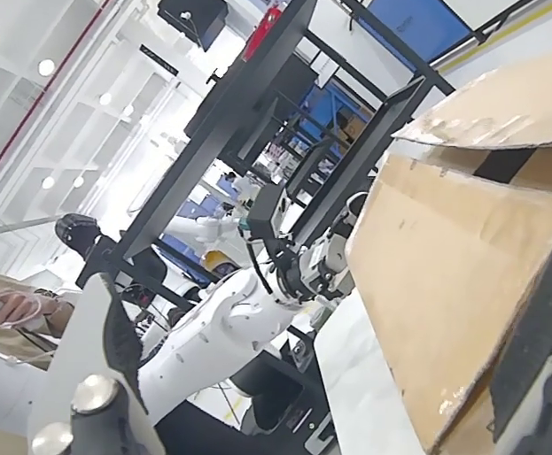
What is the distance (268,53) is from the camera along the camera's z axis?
3.270ft

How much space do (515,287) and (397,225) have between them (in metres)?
0.17

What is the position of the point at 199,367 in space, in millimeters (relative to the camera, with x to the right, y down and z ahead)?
(-109, 208, 634)

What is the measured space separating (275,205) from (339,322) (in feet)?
1.20

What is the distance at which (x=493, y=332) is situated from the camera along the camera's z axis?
0.16 meters

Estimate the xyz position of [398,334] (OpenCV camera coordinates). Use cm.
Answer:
(6.9, 6.5, 24.1)

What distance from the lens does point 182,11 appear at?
13.299 ft

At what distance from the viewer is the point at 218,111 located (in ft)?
3.20

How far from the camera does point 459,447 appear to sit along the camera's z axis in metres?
0.16

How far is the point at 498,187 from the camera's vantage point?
0.643ft

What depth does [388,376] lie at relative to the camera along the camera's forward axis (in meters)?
0.53

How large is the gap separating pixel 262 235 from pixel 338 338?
0.31m

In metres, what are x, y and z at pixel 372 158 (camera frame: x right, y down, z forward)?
(0.222, -0.148, 1.001)

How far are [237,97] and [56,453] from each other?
1.00 metres

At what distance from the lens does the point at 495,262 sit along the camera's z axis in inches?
6.83

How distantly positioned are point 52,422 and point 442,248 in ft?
0.64

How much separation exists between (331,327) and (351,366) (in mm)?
165

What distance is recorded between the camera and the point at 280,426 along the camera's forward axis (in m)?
1.34
